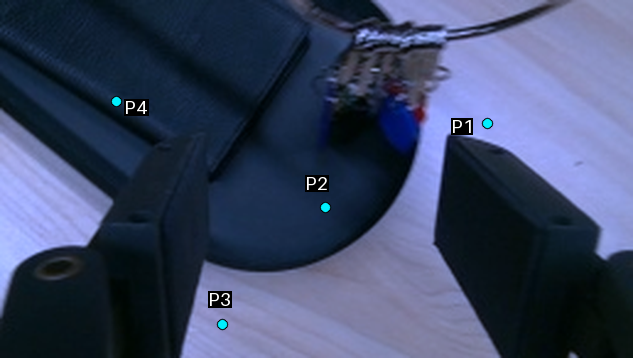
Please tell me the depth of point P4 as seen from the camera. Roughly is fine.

Approximately 256 mm

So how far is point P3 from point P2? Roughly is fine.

Approximately 78 mm

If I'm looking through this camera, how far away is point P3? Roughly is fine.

Approximately 267 mm

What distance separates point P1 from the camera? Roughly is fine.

Approximately 289 mm

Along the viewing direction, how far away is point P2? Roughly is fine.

Approximately 274 mm

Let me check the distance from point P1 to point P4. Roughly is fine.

Approximately 192 mm

